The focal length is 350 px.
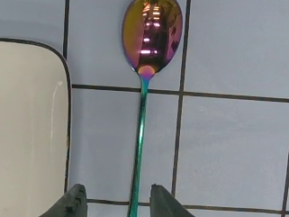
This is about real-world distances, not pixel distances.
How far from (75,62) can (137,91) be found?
48 millimetres

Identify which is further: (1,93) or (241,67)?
(241,67)

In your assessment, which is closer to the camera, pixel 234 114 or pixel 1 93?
pixel 1 93

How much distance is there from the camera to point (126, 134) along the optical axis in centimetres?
25.0

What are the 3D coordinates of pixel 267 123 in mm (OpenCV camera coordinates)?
(87, 11, 257)

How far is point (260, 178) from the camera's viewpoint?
25.8cm

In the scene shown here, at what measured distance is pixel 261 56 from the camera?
0.840 feet

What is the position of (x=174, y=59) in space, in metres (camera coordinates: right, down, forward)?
(0.020, -0.033, 0.252)

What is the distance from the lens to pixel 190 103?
25.3cm

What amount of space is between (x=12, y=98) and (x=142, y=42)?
0.095 metres

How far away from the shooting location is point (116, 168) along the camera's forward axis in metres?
0.250

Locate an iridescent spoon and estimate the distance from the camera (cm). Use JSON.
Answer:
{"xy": [143, 113], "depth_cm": 25.0}

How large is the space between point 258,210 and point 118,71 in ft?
0.473

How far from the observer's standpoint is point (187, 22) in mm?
252

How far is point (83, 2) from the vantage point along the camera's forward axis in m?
0.247

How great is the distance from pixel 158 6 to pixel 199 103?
0.238 ft

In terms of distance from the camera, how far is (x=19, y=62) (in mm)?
222
